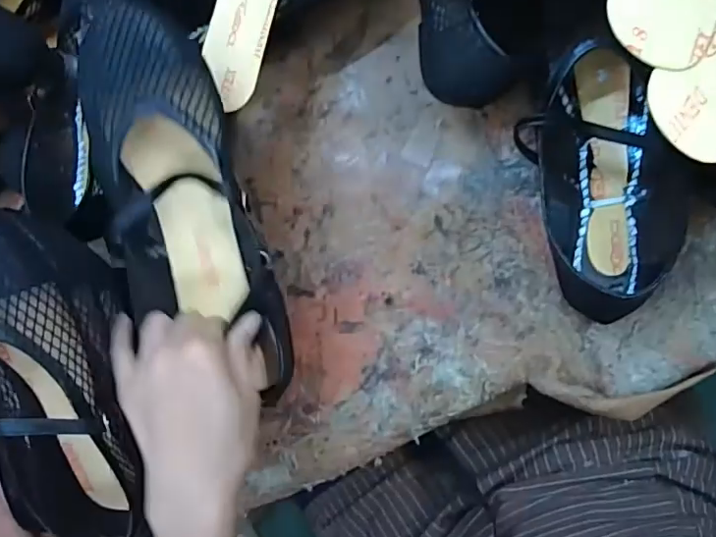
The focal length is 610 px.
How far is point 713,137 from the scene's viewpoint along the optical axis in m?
0.223

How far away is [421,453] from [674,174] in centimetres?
31.6

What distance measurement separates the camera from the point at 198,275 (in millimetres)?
403

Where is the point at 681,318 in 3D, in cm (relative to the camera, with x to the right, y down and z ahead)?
(21.3, 3.5, 35.9)

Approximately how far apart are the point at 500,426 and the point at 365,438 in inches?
5.18

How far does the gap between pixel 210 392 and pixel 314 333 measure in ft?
0.475

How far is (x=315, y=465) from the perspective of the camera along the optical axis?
45.9cm

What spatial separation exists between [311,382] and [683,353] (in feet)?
0.883

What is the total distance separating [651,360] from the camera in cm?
36.2

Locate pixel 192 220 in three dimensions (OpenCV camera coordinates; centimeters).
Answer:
(-11.1, -3.2, 39.6)

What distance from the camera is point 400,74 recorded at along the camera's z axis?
0.429 meters

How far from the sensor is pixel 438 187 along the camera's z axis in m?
0.420

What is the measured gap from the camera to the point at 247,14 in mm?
385

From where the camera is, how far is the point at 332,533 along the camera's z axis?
1.715 feet

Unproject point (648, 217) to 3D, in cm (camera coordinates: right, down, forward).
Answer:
(18.6, -3.3, 35.7)

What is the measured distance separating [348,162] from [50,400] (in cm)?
27.3

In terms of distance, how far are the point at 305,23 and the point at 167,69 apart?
0.151 m

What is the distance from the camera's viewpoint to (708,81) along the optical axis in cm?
22.3
